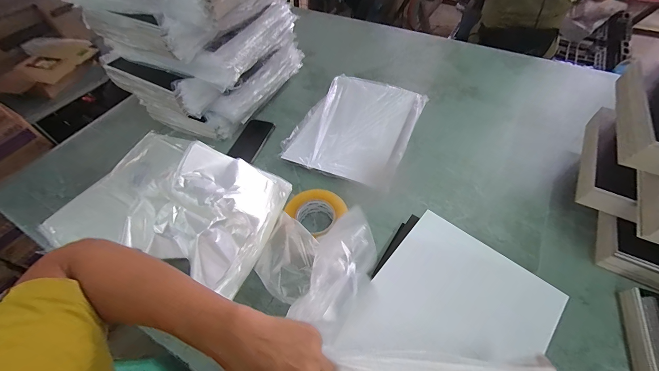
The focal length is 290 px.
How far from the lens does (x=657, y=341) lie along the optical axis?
1.399 ft

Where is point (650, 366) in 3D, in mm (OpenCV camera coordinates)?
(473, 266, 422)

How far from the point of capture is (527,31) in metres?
1.15

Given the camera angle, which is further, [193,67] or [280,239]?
[193,67]

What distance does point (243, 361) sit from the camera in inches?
9.46

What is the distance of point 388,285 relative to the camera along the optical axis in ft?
1.60

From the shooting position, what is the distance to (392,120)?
0.81 m

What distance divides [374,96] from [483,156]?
35.0cm

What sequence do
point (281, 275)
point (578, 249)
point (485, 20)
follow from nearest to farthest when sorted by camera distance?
point (281, 275), point (578, 249), point (485, 20)

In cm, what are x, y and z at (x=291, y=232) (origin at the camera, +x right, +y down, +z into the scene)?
(-6.1, 7.5, 46.0)

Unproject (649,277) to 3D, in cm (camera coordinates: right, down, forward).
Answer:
(57.2, 16.4, 51.2)

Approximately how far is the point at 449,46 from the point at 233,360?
3.746 ft

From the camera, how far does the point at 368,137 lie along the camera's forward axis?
0.78 metres

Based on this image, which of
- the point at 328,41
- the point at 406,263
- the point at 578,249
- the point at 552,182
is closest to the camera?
the point at 406,263

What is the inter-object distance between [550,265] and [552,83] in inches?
22.94

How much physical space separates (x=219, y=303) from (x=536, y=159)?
75.8 centimetres

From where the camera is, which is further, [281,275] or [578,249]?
[578,249]

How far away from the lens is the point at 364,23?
1096 mm

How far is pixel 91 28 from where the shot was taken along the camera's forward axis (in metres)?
0.76

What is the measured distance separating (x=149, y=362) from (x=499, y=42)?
1702 millimetres

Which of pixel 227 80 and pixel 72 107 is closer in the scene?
pixel 227 80

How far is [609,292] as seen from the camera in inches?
20.01

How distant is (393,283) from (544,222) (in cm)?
37.6
